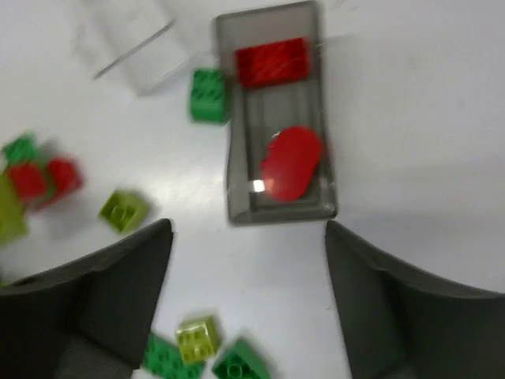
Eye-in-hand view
(1) Which answer, right or left, is the mistaken side of the gripper where the yellow-green brick at (197, 335) sits in the camera view?
Solution: right
(2) If the gripper swept sideways toward the green brick at (207, 104), which of its sides, right or left, would the gripper reach last, as seen from the camera?
Solution: left
(3) If a plan requires the yellow-green brick at (197, 335) to be left of the gripper in the camera view, is that requirement met?
Solution: yes
